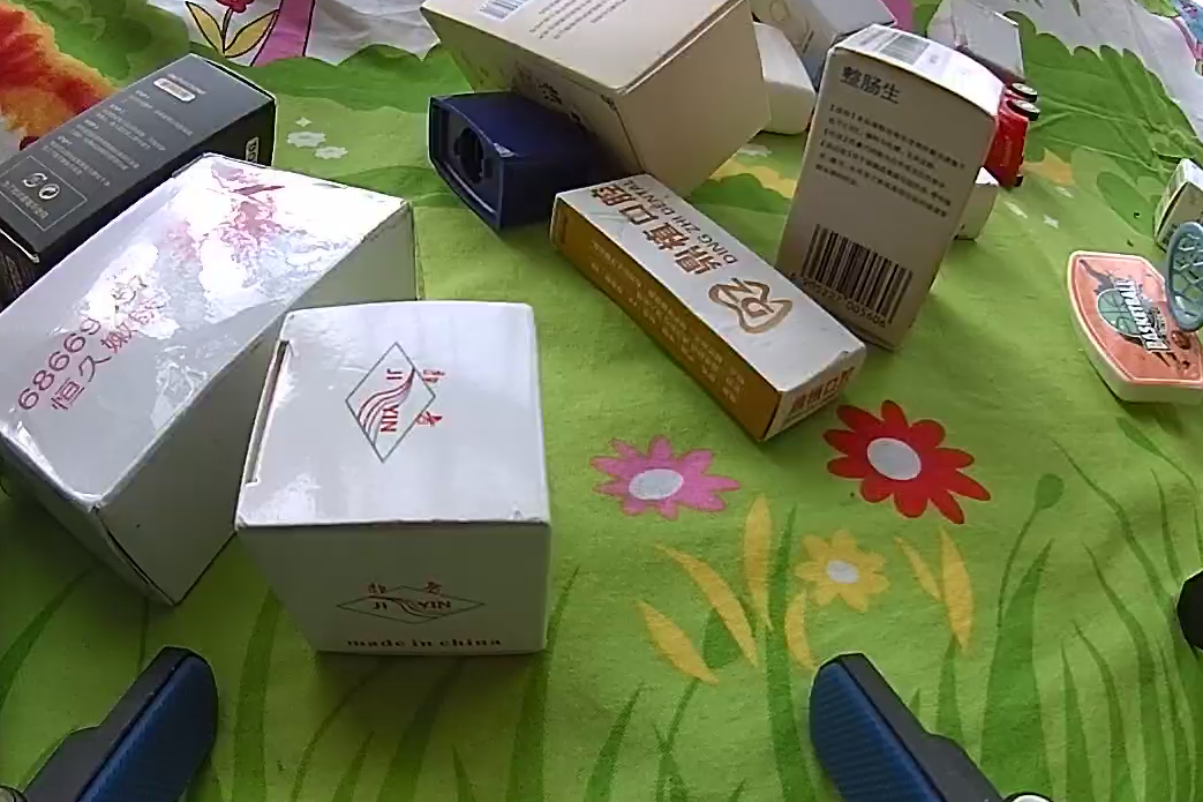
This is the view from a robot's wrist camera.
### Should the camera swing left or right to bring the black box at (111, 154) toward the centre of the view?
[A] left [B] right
A

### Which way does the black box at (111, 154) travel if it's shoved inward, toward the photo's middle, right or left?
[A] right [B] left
A

